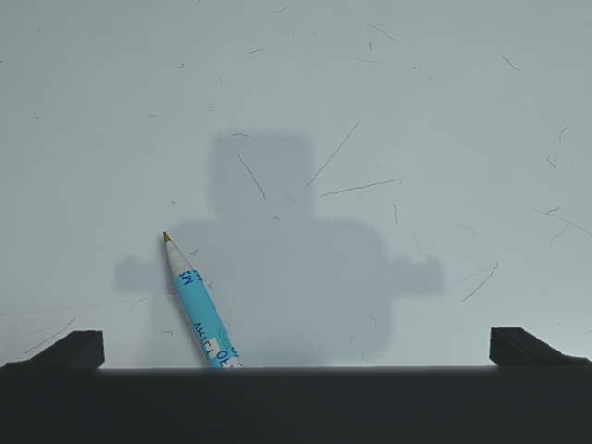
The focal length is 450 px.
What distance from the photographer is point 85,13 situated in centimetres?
33.7

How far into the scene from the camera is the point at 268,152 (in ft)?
0.91

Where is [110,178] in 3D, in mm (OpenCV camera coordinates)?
(-116, -27, 279)

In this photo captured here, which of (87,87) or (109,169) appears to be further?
(87,87)

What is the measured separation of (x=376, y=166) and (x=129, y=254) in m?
0.15

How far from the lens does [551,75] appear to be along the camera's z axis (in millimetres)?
285

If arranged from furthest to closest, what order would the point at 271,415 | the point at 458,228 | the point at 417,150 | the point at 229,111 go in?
1. the point at 229,111
2. the point at 417,150
3. the point at 458,228
4. the point at 271,415

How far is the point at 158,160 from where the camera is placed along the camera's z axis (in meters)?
0.28

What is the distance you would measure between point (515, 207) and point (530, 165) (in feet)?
0.10

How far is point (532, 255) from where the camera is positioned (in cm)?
24.0

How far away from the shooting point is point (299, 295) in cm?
24.1

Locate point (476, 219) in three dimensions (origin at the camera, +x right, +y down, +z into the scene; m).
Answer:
(0.101, -0.001, 0.251)

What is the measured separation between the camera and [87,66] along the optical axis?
31.6 centimetres

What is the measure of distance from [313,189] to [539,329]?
0.14 m

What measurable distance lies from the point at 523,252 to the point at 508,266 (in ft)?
0.04

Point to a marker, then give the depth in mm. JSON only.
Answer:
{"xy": [201, 311], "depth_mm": 226}

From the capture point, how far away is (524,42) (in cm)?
29.7
